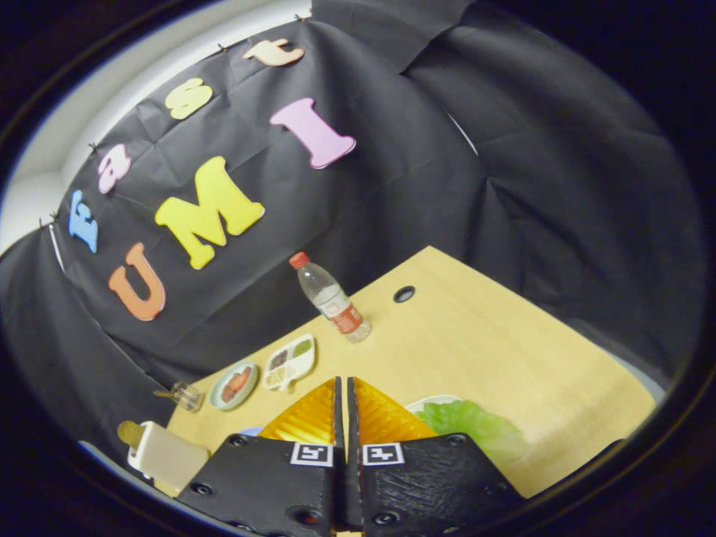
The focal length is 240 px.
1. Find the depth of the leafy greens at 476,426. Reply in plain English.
Close to 6.6 inches.
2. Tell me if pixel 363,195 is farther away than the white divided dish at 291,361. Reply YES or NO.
YES
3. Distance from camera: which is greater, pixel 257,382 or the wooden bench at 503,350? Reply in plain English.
Pixel 257,382 is more distant.
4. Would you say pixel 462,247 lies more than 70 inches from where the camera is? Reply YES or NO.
NO
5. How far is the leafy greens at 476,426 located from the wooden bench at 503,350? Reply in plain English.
They're about 5.0 inches apart.
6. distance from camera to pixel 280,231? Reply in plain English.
Depth: 28.8 inches.
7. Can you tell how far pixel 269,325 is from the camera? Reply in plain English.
31.9 inches.
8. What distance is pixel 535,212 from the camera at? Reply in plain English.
Roughly 23.6 inches.
